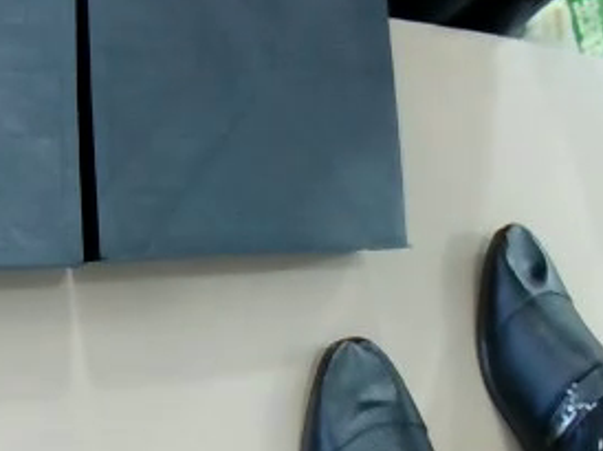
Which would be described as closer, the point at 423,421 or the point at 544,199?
the point at 423,421

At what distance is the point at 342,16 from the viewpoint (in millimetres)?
537

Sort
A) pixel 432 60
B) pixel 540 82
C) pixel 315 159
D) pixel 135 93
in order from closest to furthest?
pixel 135 93
pixel 315 159
pixel 432 60
pixel 540 82

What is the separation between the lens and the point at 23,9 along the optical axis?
16.94 inches

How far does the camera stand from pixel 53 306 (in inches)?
18.80

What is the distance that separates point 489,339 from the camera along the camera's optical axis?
0.606 meters

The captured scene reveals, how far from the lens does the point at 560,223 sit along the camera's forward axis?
0.709 meters

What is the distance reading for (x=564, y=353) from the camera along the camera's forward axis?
574 millimetres

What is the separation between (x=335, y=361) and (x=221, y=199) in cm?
13.7

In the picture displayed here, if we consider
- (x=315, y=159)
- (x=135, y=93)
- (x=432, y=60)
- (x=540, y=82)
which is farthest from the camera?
(x=540, y=82)

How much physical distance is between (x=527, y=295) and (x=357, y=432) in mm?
190

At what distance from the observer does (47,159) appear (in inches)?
16.91

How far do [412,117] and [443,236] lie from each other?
0.348ft

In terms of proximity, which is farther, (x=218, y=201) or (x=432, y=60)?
(x=432, y=60)

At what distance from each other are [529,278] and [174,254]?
0.974 feet

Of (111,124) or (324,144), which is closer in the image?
(111,124)

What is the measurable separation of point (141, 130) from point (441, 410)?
30.1 cm

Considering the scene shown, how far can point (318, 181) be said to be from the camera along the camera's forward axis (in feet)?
1.685

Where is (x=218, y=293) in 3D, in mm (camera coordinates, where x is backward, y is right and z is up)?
(-531, -55, -45)

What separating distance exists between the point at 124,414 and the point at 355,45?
0.948 ft

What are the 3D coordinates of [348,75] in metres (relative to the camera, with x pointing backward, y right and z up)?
(-0.534, 0.033, 0.101)

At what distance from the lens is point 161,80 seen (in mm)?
468

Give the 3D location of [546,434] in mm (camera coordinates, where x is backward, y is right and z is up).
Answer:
(-556, 183, -149)
